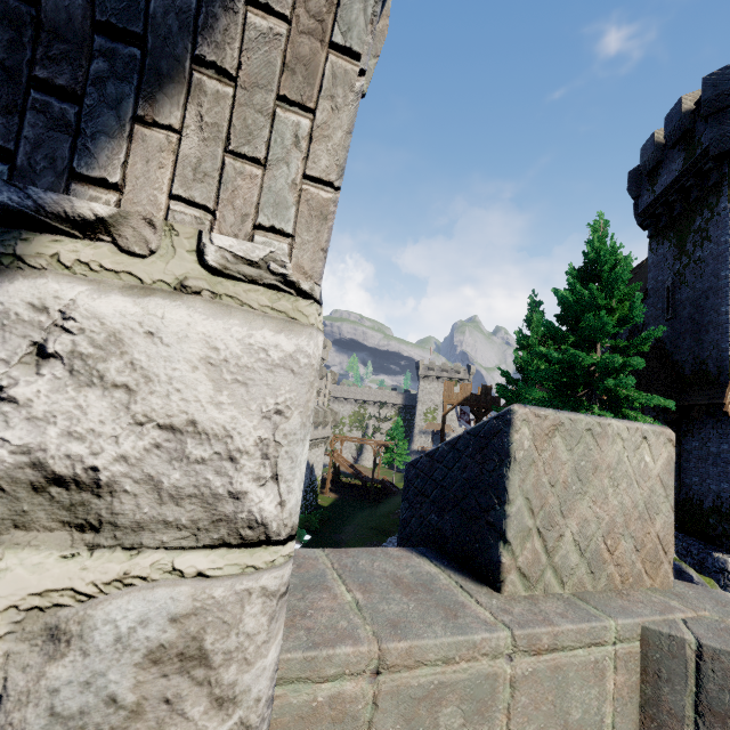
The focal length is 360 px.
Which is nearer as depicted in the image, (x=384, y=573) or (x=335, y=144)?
(x=335, y=144)

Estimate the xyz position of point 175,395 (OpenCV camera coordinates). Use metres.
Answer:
(-0.46, 0.07, 0.89)

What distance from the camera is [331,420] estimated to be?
4522cm

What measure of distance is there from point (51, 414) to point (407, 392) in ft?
255

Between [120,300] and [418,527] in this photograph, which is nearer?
[120,300]

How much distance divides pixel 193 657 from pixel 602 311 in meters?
15.5

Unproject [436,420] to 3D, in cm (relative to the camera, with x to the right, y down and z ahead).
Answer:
(1432, 1111, 7331)

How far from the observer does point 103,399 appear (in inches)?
33.2

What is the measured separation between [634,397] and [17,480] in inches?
634

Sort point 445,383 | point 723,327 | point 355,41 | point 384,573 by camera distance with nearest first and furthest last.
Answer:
point 355,41 < point 384,573 < point 723,327 < point 445,383

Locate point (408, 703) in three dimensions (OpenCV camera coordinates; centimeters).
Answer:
(16, 127, 137)

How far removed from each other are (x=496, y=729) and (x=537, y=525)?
0.88 m

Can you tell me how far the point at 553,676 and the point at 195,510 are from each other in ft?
5.76

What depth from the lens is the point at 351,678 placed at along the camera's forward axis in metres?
1.31

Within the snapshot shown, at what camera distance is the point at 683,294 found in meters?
17.7

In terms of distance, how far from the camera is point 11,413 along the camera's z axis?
0.78 m

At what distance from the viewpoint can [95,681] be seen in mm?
796

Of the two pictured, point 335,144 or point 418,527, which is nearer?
point 335,144

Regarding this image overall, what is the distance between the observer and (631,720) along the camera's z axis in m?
1.73

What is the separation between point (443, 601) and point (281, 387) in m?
1.43

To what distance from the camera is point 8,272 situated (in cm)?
80

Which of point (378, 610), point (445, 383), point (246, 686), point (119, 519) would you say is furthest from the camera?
point (445, 383)

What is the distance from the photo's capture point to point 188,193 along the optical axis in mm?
930
